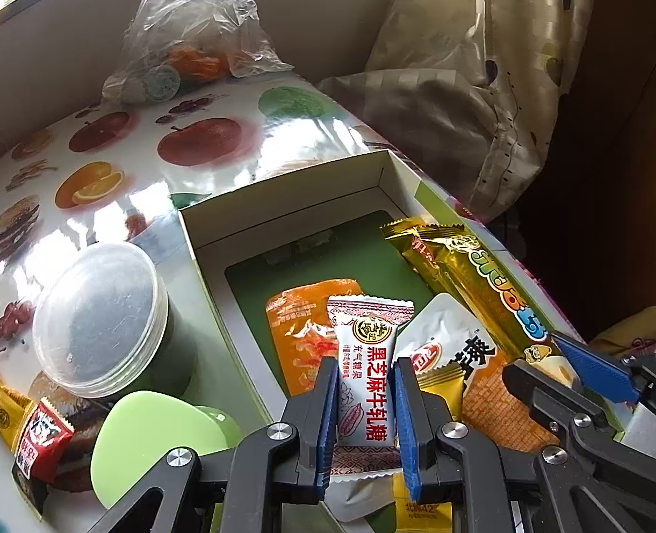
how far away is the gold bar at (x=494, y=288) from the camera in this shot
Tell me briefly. Close to 14.2 centimeters.
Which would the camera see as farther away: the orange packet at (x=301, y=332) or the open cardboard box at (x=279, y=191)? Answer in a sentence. The open cardboard box is deeper.
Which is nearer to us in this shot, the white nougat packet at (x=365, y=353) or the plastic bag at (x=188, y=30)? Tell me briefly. The white nougat packet, it seems.
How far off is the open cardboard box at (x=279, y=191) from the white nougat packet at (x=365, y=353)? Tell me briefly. Straight line: 12.5 centimeters.
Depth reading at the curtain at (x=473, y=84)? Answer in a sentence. The camera is 47.1 centimeters from the curtain at (x=473, y=84).
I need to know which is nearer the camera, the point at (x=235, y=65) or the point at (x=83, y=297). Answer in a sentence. That would be the point at (x=83, y=297).
